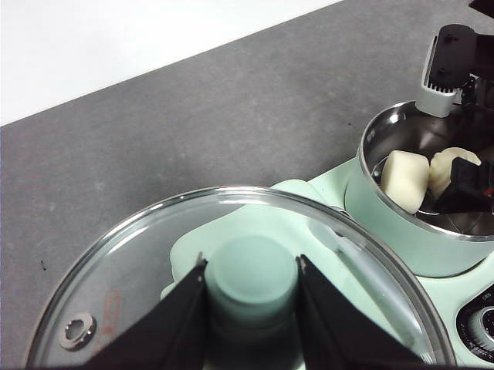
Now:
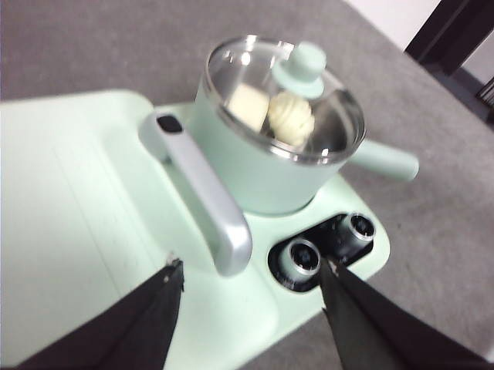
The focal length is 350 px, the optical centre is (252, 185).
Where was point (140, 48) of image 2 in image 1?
[278, 107]
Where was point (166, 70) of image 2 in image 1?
[305, 122]
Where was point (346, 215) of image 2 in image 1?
out of view
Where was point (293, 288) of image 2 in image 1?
[489, 358]
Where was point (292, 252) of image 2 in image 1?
[483, 322]
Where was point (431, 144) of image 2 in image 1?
out of view
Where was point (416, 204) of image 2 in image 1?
out of view
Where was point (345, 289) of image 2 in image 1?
on the gripper
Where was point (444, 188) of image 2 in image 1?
out of view
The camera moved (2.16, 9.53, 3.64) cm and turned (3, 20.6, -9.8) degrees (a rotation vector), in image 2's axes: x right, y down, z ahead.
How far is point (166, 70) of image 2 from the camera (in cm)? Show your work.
In image 1: (305, 122)
Lens distortion: small
Without the rotation = (305, 122) rotated by (-3, -20.6, 9.8) degrees = (187, 140)
Disparity in y = 140 - 70 = 70 px
Pixels from centre = 140 - 185 = -45 px
Depth = (focal length × move down - pixels from centre × move ahead) / disparity = (350 × 9.53 - (-45) × 3.64) / 70 = (3335.5 - (-163.8)) / 70 = 3499.3 / 70 = 50.0 cm
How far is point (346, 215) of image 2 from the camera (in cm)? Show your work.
In image 1: out of view, so can't triangulate
Estimated depth ≈ 37.0 cm
